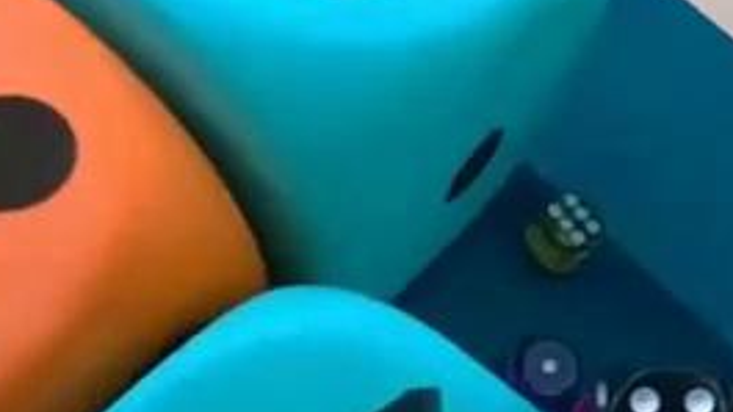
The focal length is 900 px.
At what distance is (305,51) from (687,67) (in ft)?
0.267

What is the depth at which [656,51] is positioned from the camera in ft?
0.565

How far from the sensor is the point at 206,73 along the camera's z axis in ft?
0.428

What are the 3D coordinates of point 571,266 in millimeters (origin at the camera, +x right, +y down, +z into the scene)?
(48, 14, 204)

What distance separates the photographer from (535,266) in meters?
0.208

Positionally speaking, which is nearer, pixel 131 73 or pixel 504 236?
pixel 131 73

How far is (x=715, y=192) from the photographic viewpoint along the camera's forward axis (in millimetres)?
181

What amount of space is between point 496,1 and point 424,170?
29 millimetres

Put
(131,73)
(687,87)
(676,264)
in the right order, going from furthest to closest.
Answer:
(676,264) → (687,87) → (131,73)

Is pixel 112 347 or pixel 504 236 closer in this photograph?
pixel 112 347

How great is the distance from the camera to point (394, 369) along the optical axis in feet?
0.372

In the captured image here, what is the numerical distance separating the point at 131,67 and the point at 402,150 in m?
0.040

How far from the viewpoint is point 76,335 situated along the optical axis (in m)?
0.114

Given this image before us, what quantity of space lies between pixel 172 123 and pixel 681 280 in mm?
126

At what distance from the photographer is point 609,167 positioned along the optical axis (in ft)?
0.651

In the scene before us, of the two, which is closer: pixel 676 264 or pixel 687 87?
pixel 687 87

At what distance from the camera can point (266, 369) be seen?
0.367 feet

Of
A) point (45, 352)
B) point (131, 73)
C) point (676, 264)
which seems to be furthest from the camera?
point (676, 264)

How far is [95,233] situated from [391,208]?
0.049 m

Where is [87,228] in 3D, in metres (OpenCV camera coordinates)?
(-0.034, 0.003, 0.118)

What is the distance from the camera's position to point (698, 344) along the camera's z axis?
203 millimetres

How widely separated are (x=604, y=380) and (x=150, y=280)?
11.6 centimetres

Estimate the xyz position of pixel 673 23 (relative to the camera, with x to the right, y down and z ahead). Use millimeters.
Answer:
(58, -35, 166)
